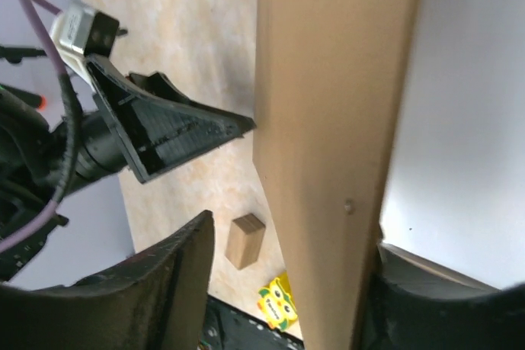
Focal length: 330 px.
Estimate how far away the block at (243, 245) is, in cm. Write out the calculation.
Real size ≈ 6.8 cm
Opposite edges: (239, 269), (250, 214)
Apparent size = √((250 − 239)² + (269 − 214)²) = 56 px
Depth = focal length × real size / apparent size = 330 × 6.8 / 56 = 40.1 cm
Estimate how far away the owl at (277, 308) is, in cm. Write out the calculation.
Real size ≈ 4.9 cm
Opposite edges: (264, 287), (288, 325)
Apparent size = √((288 − 264)² + (325 − 287)²) = 45 px
Depth = focal length × real size / apparent size = 330 × 4.9 / 45 = 35.9 cm
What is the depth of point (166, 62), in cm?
47.6
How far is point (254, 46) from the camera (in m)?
0.339
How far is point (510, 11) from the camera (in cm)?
18.8
